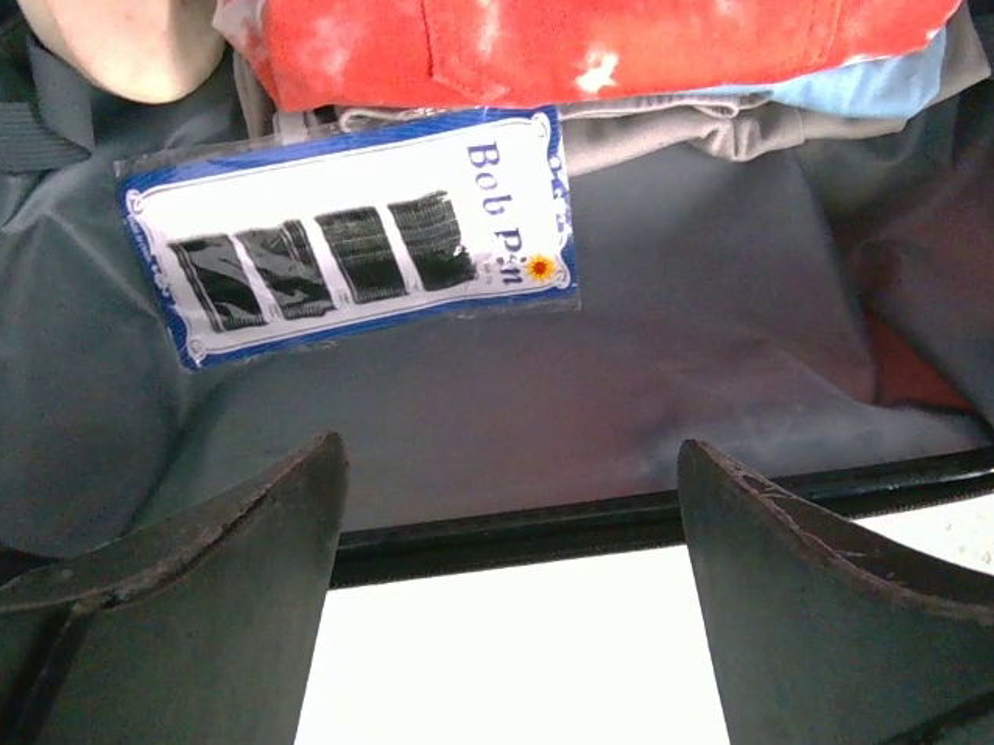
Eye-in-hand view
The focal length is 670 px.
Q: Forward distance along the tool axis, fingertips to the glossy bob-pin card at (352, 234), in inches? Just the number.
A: 5.0
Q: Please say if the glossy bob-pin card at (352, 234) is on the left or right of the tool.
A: left
